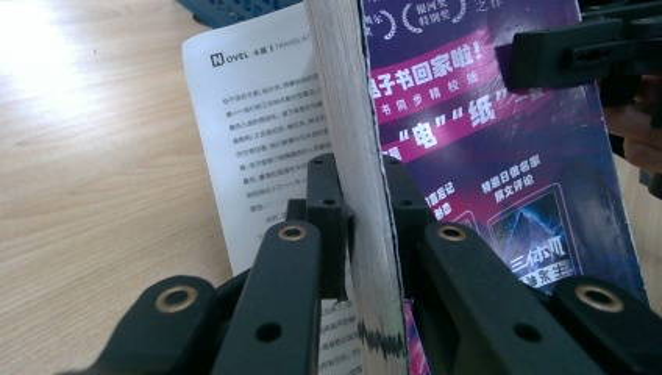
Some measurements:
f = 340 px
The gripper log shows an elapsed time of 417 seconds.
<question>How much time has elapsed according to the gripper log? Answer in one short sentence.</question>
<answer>The log shows 417 seconds elapsed.</answer>
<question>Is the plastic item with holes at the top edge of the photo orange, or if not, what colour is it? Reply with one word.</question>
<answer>Blue</answer>
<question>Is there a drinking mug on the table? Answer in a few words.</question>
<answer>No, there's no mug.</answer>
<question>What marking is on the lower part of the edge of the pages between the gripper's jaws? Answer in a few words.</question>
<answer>A dark, jagged mark</answer>
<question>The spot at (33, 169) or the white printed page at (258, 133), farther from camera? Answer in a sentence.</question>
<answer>Of the spot at (33, 169) and the white printed page at (258, 133), the one with the larger depth is the spot at (33, 169).</answer>
